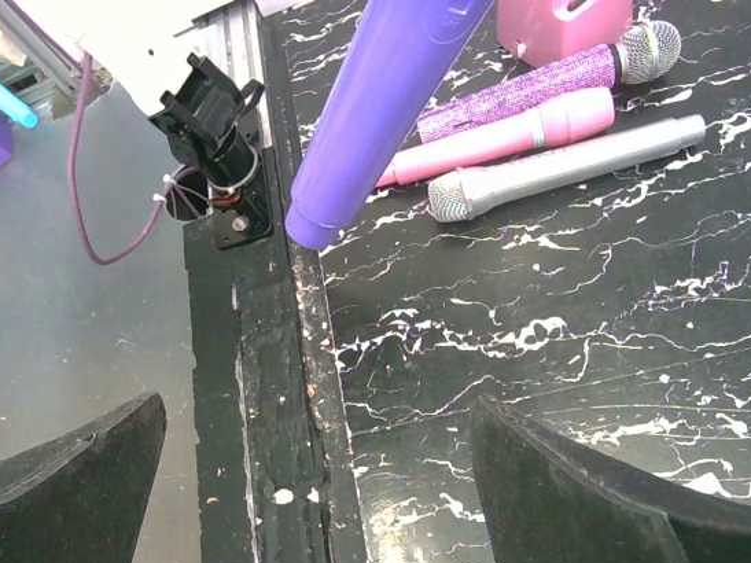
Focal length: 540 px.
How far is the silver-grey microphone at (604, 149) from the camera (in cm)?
44.6
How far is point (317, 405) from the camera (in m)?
0.51
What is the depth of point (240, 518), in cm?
48.7
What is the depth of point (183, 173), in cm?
67.4
